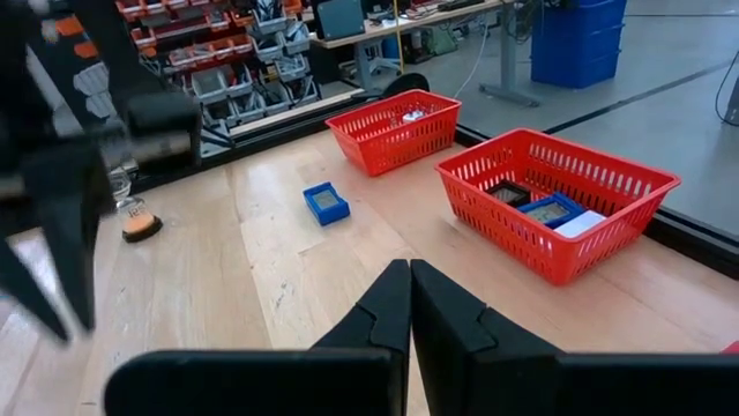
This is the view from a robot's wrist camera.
the spot at pixel (132, 147) depth estimate: 0.20 m
real distance the spot at pixel (132, 147) to the spot at pixel (226, 74): 2.19 m
estimated depth of the spot at pixel (392, 24): 2.02 m
depth of the spot at pixel (226, 74): 2.14 m
